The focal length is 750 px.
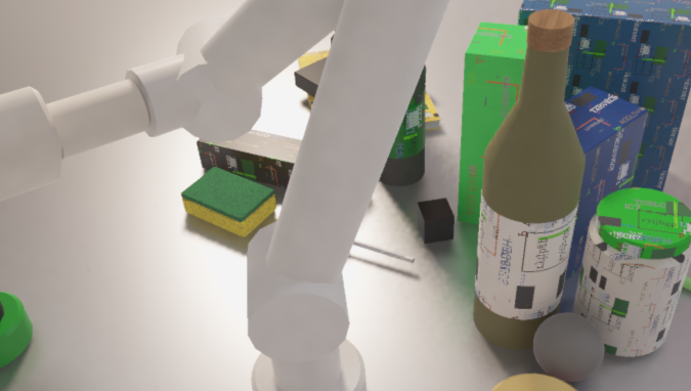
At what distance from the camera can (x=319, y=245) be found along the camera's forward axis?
502 mm

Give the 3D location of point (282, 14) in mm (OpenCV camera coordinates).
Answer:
(-41, -117, 488)

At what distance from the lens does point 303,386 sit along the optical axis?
1.950ft

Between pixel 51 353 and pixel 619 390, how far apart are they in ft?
1.692

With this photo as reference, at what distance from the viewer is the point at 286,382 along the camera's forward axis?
1.959 ft

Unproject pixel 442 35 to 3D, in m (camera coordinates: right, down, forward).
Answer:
(0.148, -0.244, 1.152)

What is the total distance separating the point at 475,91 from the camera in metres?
0.709

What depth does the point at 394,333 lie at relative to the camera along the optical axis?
697 mm

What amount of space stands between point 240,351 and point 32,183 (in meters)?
0.246

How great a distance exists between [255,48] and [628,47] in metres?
0.395

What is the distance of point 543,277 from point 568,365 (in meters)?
0.074

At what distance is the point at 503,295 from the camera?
638mm

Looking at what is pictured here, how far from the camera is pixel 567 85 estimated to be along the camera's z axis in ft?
2.555

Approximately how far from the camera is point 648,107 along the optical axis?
762 mm

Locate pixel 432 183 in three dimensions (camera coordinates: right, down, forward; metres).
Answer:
(0.100, -0.013, 0.869)

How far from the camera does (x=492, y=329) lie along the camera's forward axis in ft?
2.200

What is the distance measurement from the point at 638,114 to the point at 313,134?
0.350 meters
